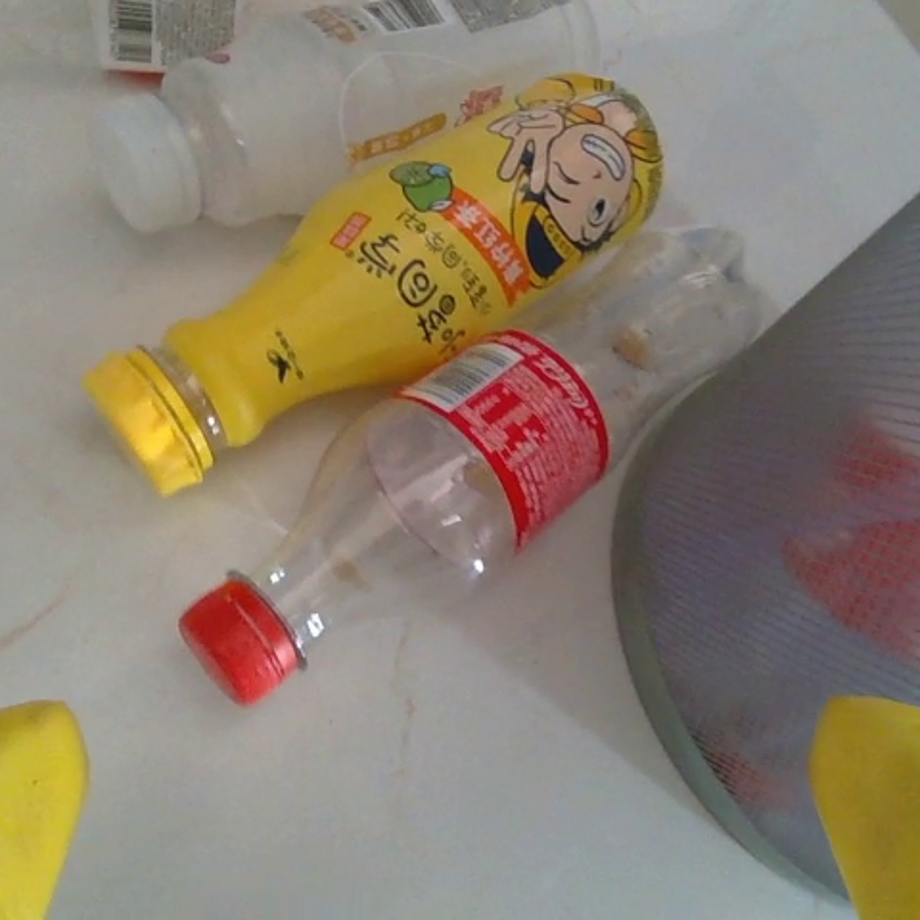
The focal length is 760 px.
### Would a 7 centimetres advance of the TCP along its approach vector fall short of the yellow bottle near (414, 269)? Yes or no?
Yes.

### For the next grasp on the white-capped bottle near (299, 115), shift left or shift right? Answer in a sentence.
That's left.

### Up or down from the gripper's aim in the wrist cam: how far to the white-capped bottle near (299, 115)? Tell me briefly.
Just 6.7 centimetres up.

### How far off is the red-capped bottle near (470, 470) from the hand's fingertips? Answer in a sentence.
The gap is 11.6 centimetres.

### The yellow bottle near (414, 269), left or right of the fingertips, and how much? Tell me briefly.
Estimate: 0.8 centimetres left.

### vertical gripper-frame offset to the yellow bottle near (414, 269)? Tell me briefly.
2.6 centimetres up relative to the gripper axis.

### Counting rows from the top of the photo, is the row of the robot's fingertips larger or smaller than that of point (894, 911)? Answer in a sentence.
The row number is smaller for the robot's fingertips.

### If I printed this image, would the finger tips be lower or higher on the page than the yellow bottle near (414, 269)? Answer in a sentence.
In the image, the finger tips appear lower than the yellow bottle near (414, 269).

